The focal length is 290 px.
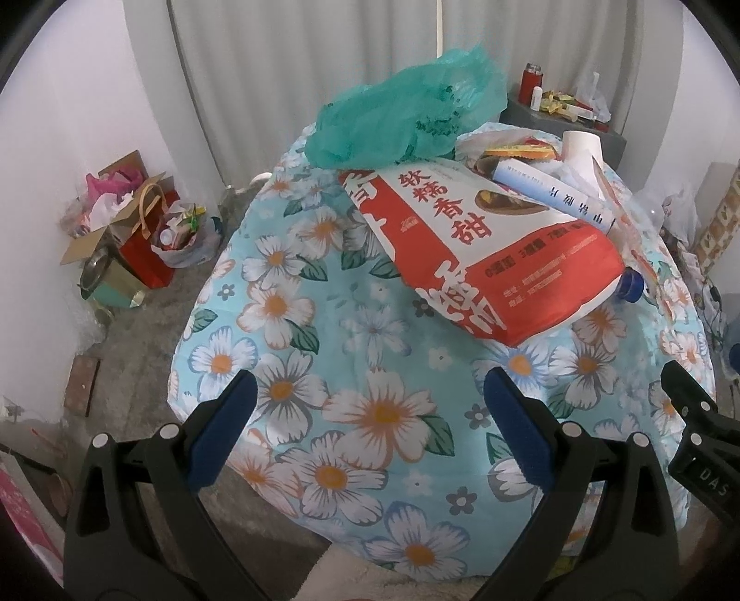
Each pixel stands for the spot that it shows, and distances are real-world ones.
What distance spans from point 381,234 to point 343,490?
16.4 cm

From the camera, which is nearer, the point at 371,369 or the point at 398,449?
the point at 398,449

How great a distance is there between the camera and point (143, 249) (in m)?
0.814

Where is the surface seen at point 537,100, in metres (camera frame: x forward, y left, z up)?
(0.751, -0.637, 0.745)

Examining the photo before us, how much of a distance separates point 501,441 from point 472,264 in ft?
0.366

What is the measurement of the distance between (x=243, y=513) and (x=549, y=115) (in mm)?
1601

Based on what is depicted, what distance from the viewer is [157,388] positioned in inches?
27.26

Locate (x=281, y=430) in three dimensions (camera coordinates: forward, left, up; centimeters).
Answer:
(16.5, 5.8, -8.8)

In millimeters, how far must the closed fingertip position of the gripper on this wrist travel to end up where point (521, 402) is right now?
71

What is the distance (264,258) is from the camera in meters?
0.255

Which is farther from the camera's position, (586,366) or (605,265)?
(586,366)

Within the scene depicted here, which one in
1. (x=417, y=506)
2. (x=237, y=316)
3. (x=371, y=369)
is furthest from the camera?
(x=237, y=316)

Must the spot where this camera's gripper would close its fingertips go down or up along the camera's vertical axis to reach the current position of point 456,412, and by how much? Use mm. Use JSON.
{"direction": "down", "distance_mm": 40}

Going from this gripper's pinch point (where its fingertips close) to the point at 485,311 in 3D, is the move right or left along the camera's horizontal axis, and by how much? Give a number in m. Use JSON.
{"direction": "right", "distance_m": 0.062}

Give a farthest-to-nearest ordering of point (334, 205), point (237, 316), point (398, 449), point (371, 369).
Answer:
point (334, 205)
point (237, 316)
point (371, 369)
point (398, 449)

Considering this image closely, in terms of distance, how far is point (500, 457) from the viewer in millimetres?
140

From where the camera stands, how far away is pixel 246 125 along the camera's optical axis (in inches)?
39.96

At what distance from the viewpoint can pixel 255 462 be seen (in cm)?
15.4

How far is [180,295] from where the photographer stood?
901mm

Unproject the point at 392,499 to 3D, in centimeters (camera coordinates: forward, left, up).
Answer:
(13.2, -1.2, -11.7)

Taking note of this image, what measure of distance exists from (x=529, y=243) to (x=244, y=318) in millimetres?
215

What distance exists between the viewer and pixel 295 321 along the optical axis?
0.213 m

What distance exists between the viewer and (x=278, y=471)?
150 mm

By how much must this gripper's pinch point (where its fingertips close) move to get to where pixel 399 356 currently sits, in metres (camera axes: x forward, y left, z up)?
(0.060, -0.020, -0.007)

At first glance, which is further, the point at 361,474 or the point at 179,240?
the point at 179,240

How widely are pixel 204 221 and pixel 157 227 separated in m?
0.198

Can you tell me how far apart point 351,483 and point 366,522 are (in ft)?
0.091
